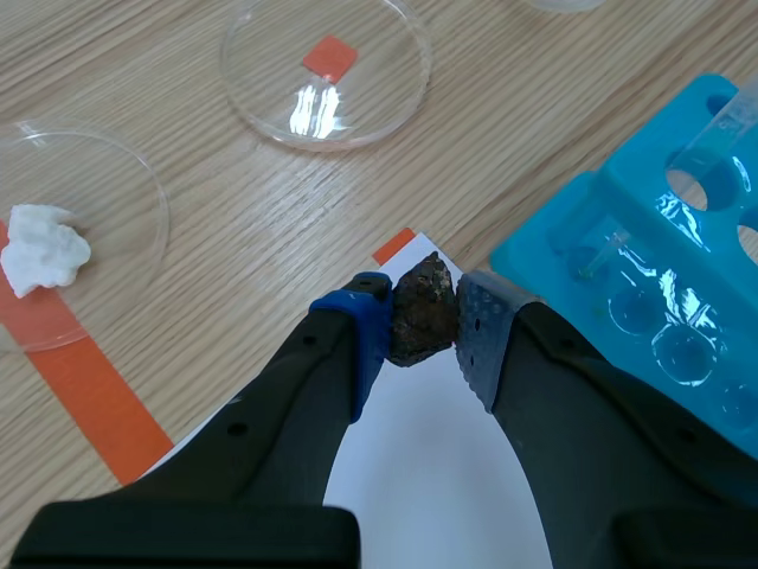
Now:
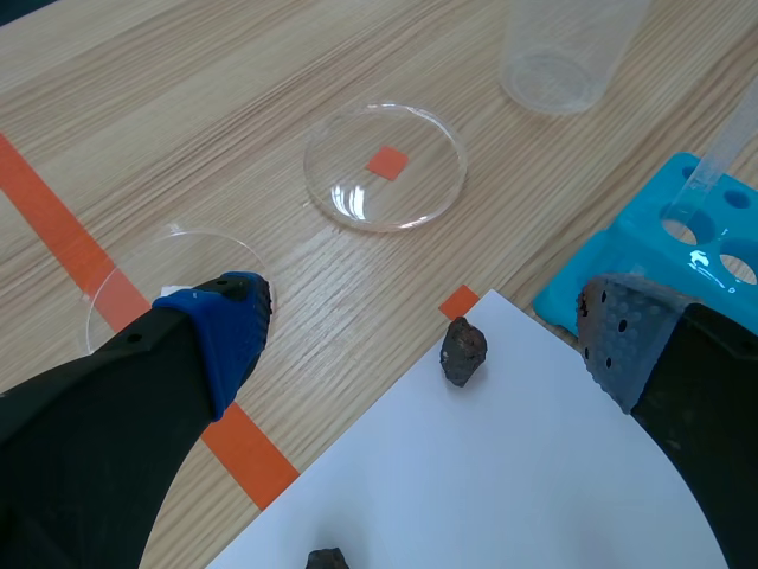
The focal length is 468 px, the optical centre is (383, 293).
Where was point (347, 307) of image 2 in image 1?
[259, 246]
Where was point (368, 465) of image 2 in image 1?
hidden
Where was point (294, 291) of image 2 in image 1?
[194, 220]
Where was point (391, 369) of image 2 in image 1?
hidden
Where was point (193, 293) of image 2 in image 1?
on the gripper
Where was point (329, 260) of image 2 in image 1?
[243, 183]
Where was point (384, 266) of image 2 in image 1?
[311, 195]
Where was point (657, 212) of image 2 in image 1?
[663, 159]
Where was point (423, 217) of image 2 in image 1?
[367, 135]
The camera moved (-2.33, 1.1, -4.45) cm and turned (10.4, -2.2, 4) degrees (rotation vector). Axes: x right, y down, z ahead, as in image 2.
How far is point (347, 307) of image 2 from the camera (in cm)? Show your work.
Same point in image 1: (259, 246)
Lens distortion: small
Without the rotation = (259, 246) rotated by (-10.4, 2.2, -4) degrees = (278, 339)
Shift in x = 278 - 347 = -69 px
Pixels from centre = 278 - 383 = -105 px
Depth = (focal length × move right - pixels from centre × move ahead) / shift = (468 × (-2.33) - (-105) × (-4.45)) / (-69) = (-1090.44 - 467.25) / (-69) = -1557.69 / (-69) = 22.6 cm
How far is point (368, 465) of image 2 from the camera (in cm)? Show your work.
Same point in image 1: hidden, so can't triangulate
Depth by eye ≈ 18.9 cm
